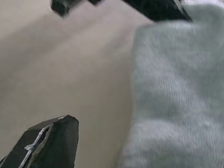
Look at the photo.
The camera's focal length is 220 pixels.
Estimate how far from the lens the socks at column 196, row 102 is. (Unit: mm)
The camera's distance to the socks at column 196, row 102 comes out to 125 millimeters.
Is it more than 200 millimeters from the camera to the surface at column 71, row 118? Yes or no?
no
What is the direct line distance between the socks at column 196, row 102 and the surface at column 33, row 156? (Unit: mm)
From the socks at column 196, row 102 to the surface at column 33, row 156 it is 94 millimeters.
Let me know the depth of the surface at column 196, row 10. (Unit: mm)
The surface at column 196, row 10 lies at roughly 157 millimeters from the camera.
What's the spatial distance between the surface at column 189, row 116 and the surface at column 152, row 152? (Unit: mm)
The surface at column 152, row 152 lies at a distance from the surface at column 189, row 116 of about 30 millimeters.
How much extra depth does the surface at column 152, row 152 have over the surface at column 33, row 156? (Unit: mm)
The front-to-back separation from the surface at column 33, row 156 back to the surface at column 152, row 152 is 43 millimeters.
